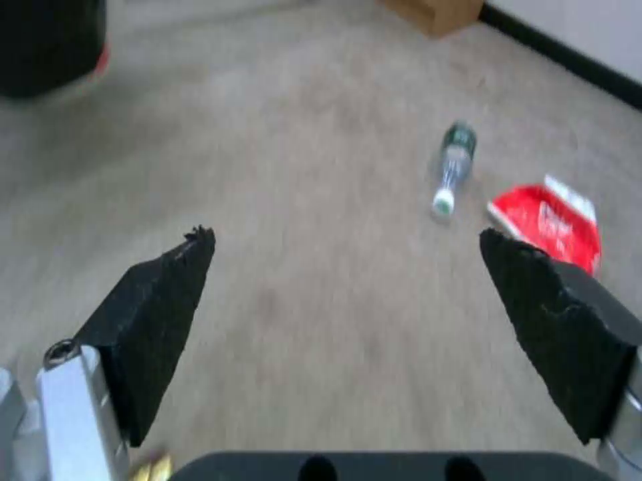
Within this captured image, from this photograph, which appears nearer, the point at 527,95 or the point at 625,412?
the point at 625,412

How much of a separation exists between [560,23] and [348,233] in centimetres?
98.3

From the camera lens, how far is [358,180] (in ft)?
1.75

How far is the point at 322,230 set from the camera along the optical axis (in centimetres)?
45.6

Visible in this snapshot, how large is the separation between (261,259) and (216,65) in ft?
1.31

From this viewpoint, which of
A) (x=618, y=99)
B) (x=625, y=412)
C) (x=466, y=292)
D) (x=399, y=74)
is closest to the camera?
(x=625, y=412)

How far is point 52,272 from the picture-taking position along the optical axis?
1.150ft

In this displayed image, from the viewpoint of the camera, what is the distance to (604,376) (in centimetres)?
7.6

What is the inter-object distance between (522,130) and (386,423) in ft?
2.13

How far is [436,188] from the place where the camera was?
1.831ft

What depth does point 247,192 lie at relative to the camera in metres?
0.47

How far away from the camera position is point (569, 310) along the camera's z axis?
0.278 ft

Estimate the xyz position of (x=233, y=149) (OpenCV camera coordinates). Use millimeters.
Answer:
(-143, -110, 518)

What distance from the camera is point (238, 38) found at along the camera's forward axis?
28.87 inches

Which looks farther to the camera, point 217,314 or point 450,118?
point 450,118

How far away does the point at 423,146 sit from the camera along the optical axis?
0.62 meters

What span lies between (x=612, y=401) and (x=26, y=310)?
17.40 inches

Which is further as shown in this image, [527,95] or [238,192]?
[527,95]

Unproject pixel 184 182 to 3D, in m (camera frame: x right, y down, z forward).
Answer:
(-0.197, -0.064, 0.461)

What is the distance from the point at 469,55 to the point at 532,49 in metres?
0.29

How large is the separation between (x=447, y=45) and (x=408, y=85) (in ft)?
0.98

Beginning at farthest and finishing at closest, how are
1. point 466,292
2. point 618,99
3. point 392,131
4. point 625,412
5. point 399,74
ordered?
1. point 618,99
2. point 399,74
3. point 392,131
4. point 466,292
5. point 625,412

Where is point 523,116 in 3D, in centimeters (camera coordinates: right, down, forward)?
(48.2, -22.5, 77.2)
